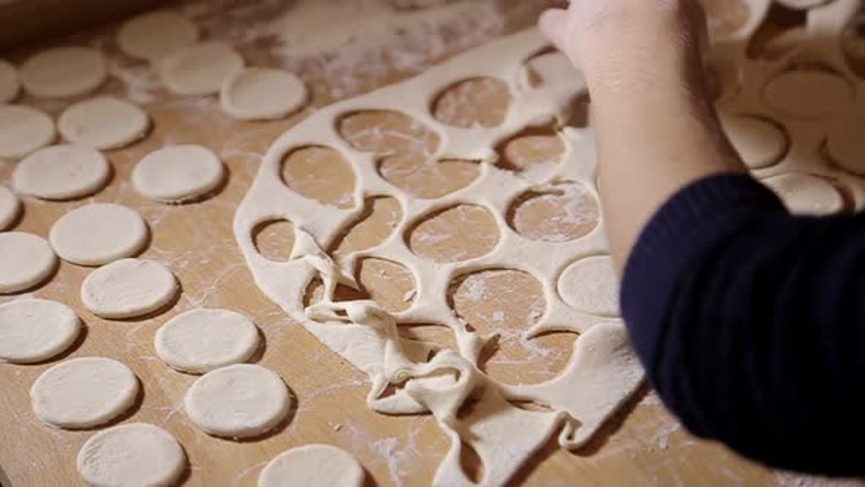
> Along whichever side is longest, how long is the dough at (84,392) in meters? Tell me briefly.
Measured along its longest side, the dough at (84,392) is about 0.070 m.
